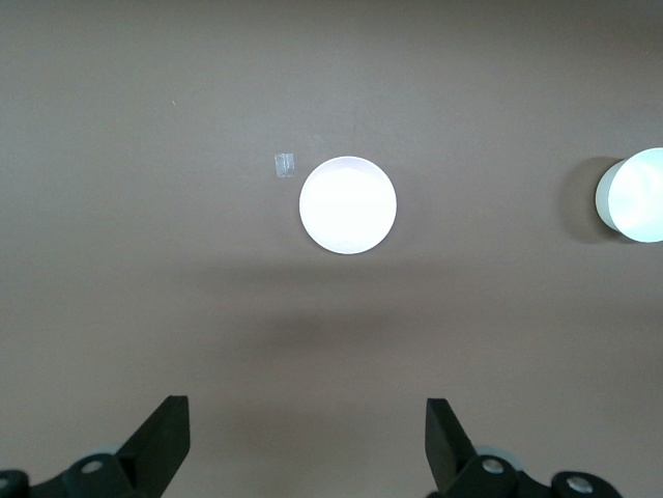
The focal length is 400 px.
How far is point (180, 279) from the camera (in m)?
0.54
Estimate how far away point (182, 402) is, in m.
0.15
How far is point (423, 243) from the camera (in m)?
0.55
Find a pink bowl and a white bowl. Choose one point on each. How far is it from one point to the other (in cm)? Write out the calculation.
Pink bowl: at (349, 205), depth ≈ 53.6 cm
White bowl: at (634, 195), depth ≈ 53.5 cm
Gap in the image plane ≈ 38.4 cm
Depth gap = 53.6 - 53.5 = 0.1 cm
Straight-line distance = √(gap in the image plane² + depth gap²) = √(38.4² + 0.1²) = 38.4 cm
